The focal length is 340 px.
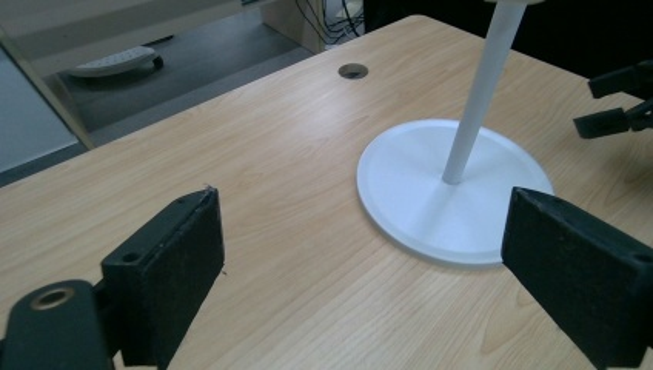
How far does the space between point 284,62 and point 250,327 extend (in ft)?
5.281

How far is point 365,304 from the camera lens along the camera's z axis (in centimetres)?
29.3

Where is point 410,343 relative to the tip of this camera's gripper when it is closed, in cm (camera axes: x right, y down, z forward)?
(5.8, 12.1, 15.7)

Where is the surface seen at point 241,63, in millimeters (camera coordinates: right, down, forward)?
(-439, -620, 1708)

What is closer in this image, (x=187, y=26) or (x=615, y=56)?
(x=615, y=56)

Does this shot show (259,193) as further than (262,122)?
No

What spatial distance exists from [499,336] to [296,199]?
229mm

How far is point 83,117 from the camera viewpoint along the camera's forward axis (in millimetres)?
1462

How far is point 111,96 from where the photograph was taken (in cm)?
156.6

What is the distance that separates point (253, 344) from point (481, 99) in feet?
0.920

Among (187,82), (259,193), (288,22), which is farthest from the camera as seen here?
(288,22)

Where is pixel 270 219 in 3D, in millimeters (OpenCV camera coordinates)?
(-60, 37, 357)

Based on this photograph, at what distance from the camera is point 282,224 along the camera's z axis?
35.3cm

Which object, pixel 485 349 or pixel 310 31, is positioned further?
pixel 310 31

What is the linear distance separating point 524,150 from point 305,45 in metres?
1.606

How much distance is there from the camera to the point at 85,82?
1652 mm

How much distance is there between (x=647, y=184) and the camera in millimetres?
366

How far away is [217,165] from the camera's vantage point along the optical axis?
412 millimetres

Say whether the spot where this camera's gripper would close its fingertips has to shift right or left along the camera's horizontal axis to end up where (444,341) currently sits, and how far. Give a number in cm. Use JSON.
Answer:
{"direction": "right", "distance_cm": 8.6}

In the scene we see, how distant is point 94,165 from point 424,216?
1.326 ft

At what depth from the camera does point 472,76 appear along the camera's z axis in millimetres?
514

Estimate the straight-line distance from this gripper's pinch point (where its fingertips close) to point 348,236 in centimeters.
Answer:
23.1

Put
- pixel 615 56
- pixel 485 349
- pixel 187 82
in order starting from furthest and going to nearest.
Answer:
pixel 187 82 > pixel 615 56 > pixel 485 349

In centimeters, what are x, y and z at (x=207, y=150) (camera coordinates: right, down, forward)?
(-15.4, -4.5, 42.9)

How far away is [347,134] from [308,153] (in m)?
0.059

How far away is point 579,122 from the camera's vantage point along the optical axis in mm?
325

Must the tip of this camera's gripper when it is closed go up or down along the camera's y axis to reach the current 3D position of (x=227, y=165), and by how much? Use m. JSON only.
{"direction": "up", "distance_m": 0.031}
